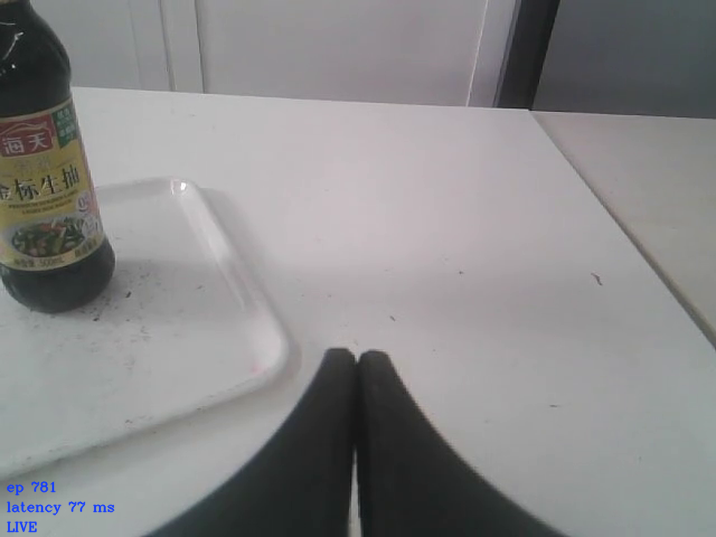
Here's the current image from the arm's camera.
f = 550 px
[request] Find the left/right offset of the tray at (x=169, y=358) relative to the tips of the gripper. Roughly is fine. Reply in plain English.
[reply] Best guess: 112 millimetres left.
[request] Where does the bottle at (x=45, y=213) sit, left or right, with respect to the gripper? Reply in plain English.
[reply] Confirmed: left.
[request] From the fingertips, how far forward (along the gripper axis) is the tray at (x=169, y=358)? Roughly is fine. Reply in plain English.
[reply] Looks like 194 millimetres.
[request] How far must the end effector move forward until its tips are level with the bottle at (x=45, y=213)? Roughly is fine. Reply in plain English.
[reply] Close to 211 millimetres.
